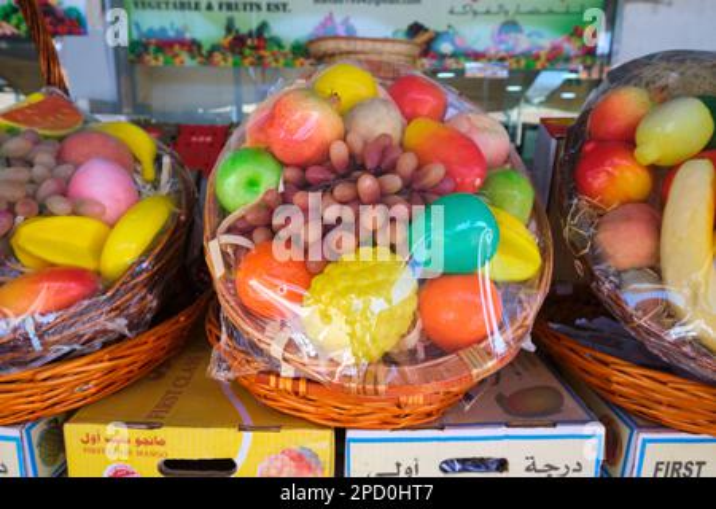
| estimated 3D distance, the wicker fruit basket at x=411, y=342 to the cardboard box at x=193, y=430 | 240 mm |
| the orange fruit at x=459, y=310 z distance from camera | 834 mm |
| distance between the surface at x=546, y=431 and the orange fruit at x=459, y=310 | 168 mm |
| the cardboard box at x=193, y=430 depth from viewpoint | 884 mm |
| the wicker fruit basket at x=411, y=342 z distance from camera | 852 mm |
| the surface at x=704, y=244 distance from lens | 846 mm |
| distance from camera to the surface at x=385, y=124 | 904 mm |
